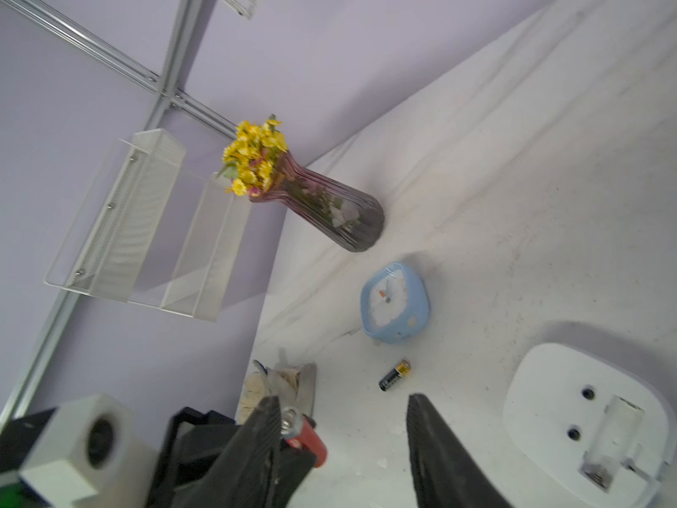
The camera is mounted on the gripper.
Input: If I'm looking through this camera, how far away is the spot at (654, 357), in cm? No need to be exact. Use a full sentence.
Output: The spot at (654, 357) has a depth from the camera of 22 centimetres.
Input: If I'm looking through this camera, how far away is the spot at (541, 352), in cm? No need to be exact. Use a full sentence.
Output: The spot at (541, 352) has a depth from the camera of 24 centimetres.
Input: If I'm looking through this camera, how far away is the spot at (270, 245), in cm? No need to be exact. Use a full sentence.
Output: The spot at (270, 245) has a depth from the camera of 85 centimetres.
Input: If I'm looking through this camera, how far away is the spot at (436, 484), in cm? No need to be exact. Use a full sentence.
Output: The spot at (436, 484) has a depth from the camera of 7 centimetres.
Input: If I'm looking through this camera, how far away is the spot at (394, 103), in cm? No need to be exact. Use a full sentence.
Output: The spot at (394, 103) has a depth from the camera of 61 centimetres.
